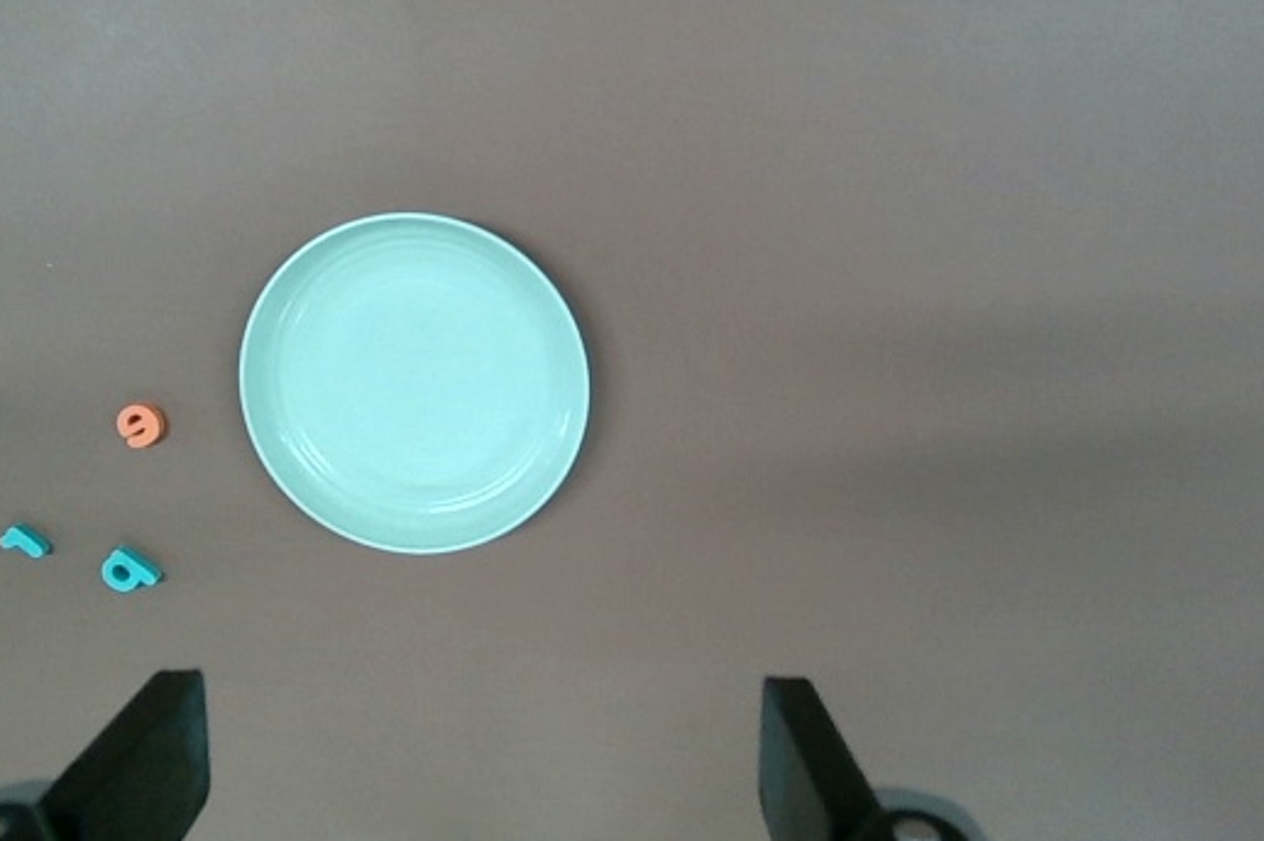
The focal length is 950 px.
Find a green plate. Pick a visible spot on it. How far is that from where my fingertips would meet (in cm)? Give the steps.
Where the fingertips would meet: pixel (493, 697), depth ≈ 16.4 cm
Green plate: pixel (416, 382), depth ≈ 55.4 cm
Forward = object depth − fingertip depth = 55.4 − 16.4 = 39.0 cm
Right of the fingertips ≈ -7.0 cm
Down from the fingertips ≈ -4.3 cm
Straight-line distance = √(forward² + right² + down²) = √(39.0² + (-7.0)² + (-4.3)²) = 39.9 cm
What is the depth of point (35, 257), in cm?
55.3
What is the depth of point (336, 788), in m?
0.625
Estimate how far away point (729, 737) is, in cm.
60.5
